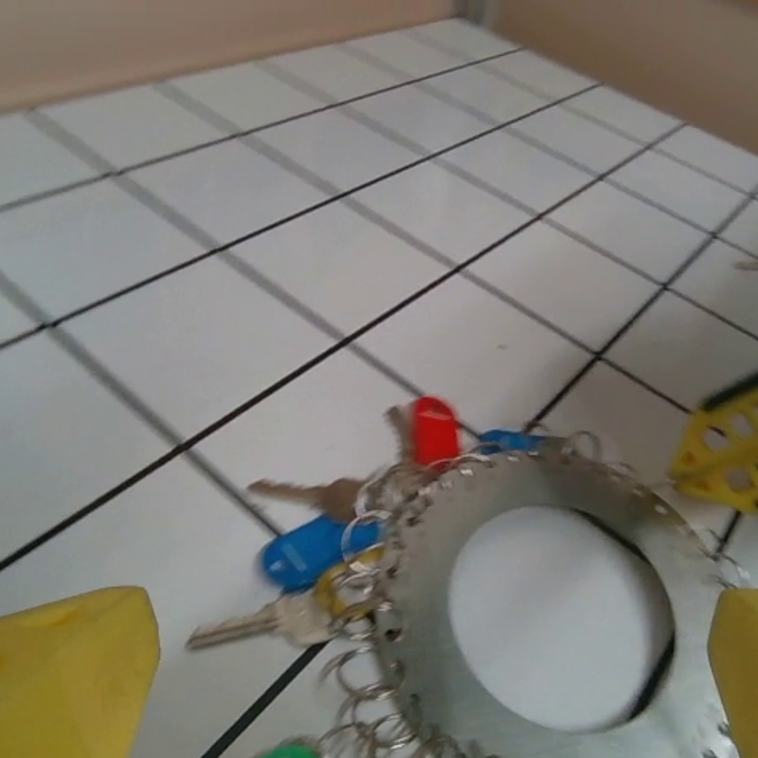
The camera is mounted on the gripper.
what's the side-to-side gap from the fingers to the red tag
Right: 3 millimeters.
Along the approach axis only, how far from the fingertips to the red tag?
About 181 millimeters.
